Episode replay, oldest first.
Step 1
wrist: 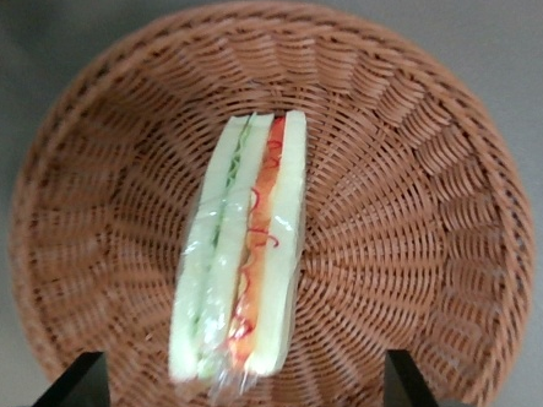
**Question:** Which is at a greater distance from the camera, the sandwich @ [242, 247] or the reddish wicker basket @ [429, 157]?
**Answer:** The reddish wicker basket

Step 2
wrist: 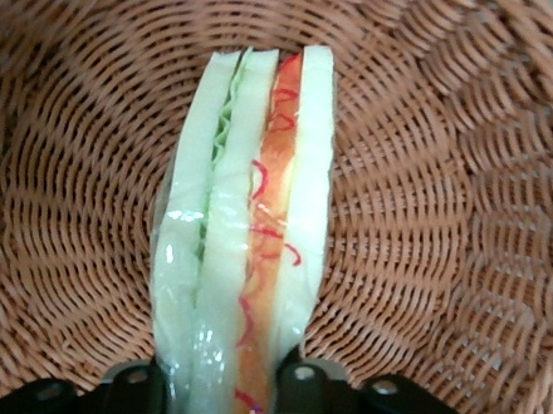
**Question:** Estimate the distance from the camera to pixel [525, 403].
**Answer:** Approx. 19 centimeters

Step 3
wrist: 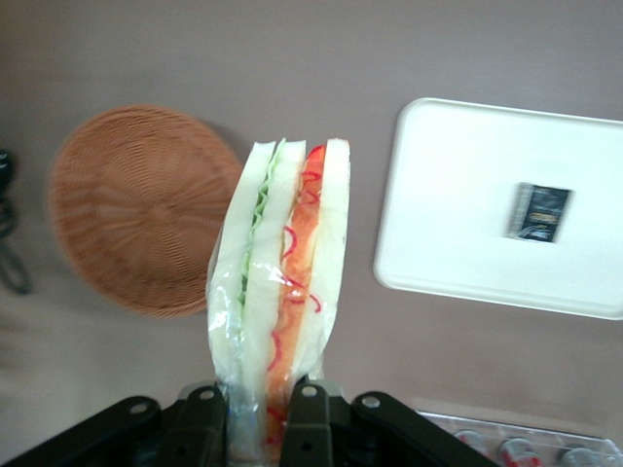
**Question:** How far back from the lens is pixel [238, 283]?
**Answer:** Approx. 13 centimeters

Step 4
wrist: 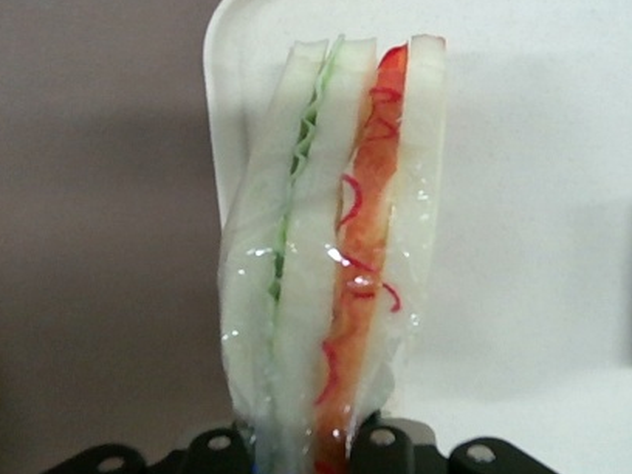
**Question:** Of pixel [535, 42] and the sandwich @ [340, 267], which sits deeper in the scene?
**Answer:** Pixel [535, 42]

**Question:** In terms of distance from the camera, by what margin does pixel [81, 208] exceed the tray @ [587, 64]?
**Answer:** Approx. 7 centimeters

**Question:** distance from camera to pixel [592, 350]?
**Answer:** Approx. 26 centimeters

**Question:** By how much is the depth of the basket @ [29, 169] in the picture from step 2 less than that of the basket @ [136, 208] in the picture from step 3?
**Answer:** 34 centimeters

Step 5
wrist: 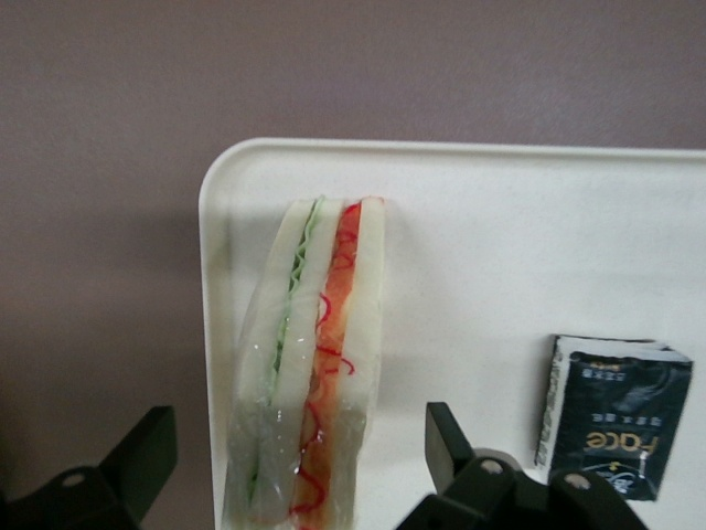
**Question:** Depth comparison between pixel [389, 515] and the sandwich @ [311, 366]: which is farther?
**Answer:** Pixel [389, 515]

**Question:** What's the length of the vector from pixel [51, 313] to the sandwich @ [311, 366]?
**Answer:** Approx. 20 centimeters

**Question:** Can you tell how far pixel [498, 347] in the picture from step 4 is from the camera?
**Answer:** Approx. 27 centimeters

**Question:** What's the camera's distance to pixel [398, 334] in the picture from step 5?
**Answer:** Approx. 23 centimeters

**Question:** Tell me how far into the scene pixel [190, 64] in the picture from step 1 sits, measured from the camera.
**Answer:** Approx. 26 centimeters

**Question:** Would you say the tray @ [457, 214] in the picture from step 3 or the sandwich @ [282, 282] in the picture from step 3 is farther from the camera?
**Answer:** The tray

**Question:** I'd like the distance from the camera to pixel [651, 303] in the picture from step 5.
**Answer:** Approx. 21 centimeters

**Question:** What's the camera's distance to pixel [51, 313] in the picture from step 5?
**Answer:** Approx. 25 centimeters

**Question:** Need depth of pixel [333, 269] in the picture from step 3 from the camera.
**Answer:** Approx. 13 centimeters

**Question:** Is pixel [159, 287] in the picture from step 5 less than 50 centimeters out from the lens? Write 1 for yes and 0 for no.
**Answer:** 1

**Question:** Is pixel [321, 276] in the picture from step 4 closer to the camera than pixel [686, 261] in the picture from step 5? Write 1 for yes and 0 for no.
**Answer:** 1

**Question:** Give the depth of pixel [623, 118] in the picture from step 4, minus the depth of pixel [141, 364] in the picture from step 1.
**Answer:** -10 centimeters

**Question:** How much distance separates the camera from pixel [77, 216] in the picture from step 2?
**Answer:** Approx. 23 centimeters

